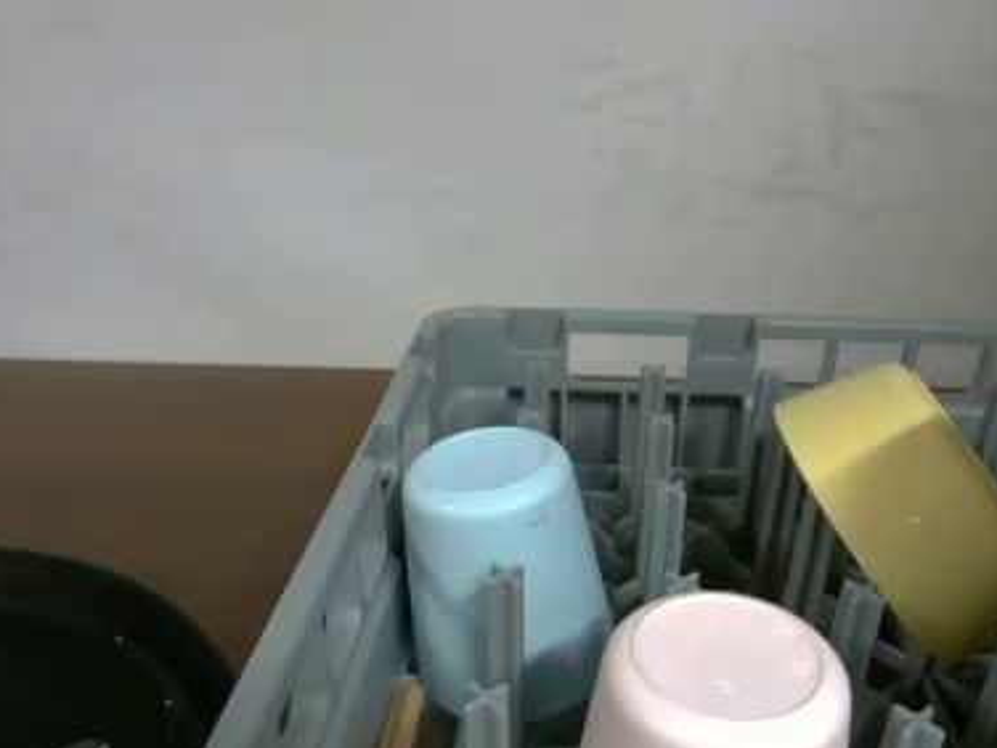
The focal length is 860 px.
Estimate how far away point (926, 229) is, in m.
0.557
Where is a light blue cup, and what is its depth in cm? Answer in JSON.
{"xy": [494, 513], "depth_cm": 26.7}
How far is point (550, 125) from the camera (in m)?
0.541
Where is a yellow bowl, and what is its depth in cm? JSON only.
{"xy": [900, 481], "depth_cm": 27.8}
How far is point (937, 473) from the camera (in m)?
0.276
